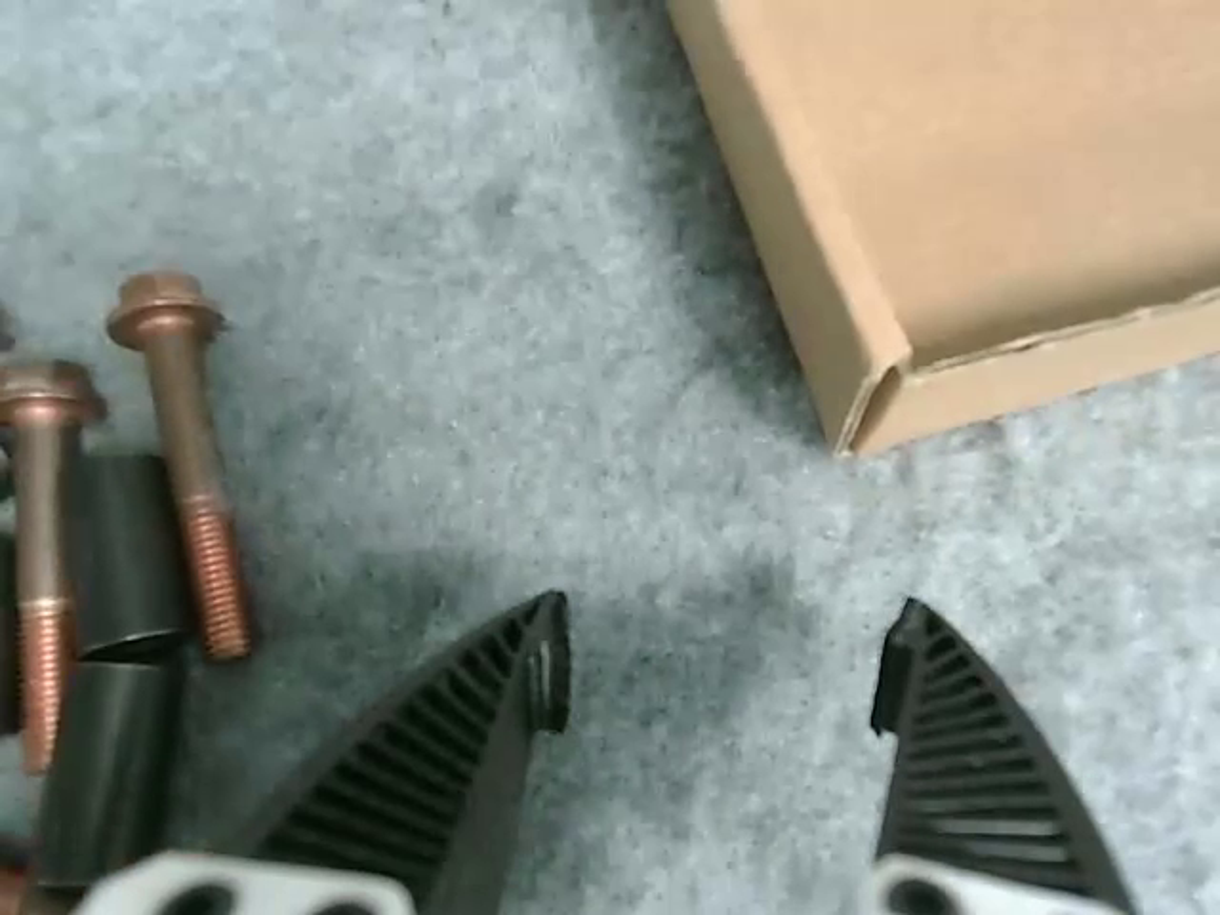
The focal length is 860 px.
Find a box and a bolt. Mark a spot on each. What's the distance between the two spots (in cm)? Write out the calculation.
Box: pixel (992, 193), depth ≈ 16.0 cm
Bolt: pixel (180, 460), depth ≈ 14.9 cm
Difference across the image ≈ 15.3 cm
Depth difference = 16.0 - 14.9 = 1.1 cm
Straight-line distance = √(difference across the image² + depth difference²) = √(15.3² + 1.1²) = 15.3 cm
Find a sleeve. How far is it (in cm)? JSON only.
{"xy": [124, 555], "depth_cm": 14.0}
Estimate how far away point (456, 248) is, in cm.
16.6
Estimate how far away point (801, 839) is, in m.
0.133
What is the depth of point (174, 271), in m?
0.158
